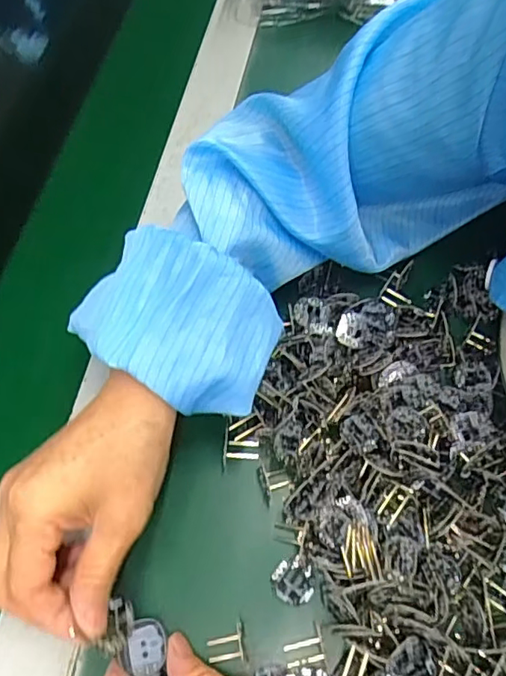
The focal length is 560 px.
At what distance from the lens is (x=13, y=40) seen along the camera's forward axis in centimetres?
185.5

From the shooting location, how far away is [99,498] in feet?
0.871

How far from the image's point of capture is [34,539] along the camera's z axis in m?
0.254

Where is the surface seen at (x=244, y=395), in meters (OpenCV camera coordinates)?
(-0.004, 0.031, 0.300)

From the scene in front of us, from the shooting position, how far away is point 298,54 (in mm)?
530

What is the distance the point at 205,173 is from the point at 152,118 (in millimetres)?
906

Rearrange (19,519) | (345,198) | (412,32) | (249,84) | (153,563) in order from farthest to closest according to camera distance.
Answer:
1. (249,84)
2. (153,563)
3. (345,198)
4. (412,32)
5. (19,519)

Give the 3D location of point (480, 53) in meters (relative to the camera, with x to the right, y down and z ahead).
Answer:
(0.101, -0.127, 0.244)

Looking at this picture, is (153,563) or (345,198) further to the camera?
(153,563)

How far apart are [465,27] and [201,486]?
30.2 centimetres

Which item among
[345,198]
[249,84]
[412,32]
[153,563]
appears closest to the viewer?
[412,32]

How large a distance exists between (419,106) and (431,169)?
0.129 feet

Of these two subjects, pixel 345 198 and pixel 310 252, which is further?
pixel 310 252

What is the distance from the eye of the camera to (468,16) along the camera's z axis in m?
0.248

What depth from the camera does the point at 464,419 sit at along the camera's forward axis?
12.81 inches

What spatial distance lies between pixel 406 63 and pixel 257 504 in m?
0.289

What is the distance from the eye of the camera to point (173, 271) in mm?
295

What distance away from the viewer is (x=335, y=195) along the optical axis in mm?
333

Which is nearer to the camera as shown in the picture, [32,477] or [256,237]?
[32,477]

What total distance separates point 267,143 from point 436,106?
123mm

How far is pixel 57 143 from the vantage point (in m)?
1.117

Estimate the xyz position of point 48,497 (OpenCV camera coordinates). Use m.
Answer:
(-0.092, 0.072, 0.254)
